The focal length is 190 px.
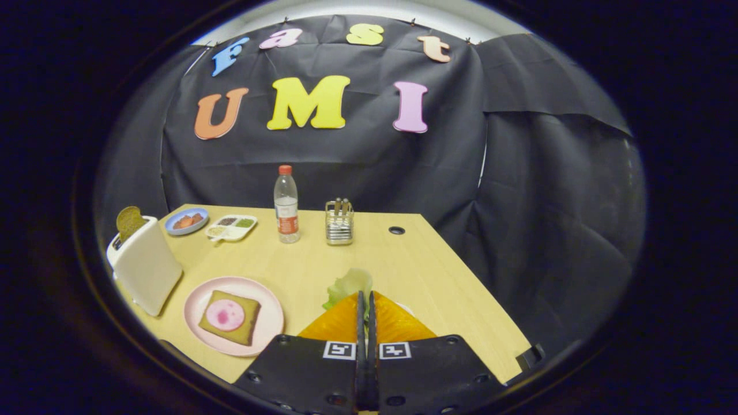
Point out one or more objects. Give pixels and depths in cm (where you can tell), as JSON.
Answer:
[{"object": "wooden table", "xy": [415, 271], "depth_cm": 43.8}, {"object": "blue dish", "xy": [186, 221]}, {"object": "white toaster", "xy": [147, 271]}, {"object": "white divided tray", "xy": [231, 226], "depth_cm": 47.8}, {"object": "pink plate", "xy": [199, 300]}, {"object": "pale leafy greens", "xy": [347, 283]}]

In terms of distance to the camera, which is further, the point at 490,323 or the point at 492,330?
the point at 490,323

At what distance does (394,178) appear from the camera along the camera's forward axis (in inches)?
34.64

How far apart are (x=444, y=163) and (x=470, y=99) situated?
454 mm

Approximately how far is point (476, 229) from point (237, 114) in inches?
55.00

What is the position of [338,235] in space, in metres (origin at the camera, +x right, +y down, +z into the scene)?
(-0.100, 0.078, 0.512)

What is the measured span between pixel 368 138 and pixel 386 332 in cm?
82.5

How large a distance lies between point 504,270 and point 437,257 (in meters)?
0.49

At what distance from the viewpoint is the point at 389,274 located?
16.51 inches

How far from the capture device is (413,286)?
0.38m

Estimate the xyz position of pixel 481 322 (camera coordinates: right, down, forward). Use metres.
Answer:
(0.214, 0.255, 0.257)

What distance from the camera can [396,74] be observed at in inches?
25.44

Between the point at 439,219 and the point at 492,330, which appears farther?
the point at 439,219

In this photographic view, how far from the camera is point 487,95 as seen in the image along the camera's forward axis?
641 mm

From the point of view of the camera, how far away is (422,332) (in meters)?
0.08

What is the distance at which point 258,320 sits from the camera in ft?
0.67

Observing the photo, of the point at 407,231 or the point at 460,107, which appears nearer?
the point at 407,231

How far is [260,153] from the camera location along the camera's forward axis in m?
0.69
